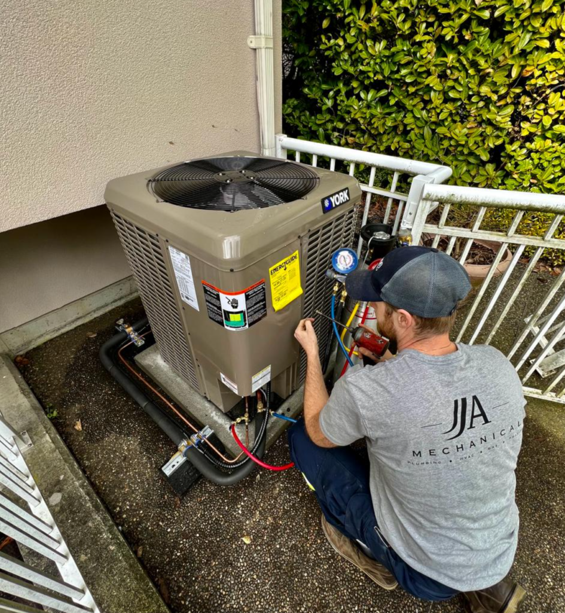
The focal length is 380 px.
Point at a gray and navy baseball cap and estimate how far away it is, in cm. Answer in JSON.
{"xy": [412, 282], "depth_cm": 78.3}
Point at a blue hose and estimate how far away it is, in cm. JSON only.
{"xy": [337, 332], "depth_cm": 109.6}
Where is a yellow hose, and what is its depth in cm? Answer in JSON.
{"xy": [348, 325], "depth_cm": 113.9}
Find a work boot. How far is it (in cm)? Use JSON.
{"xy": [358, 557], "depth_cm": 99.4}
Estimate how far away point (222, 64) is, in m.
1.239
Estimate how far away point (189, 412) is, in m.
1.281
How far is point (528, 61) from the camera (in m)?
1.593
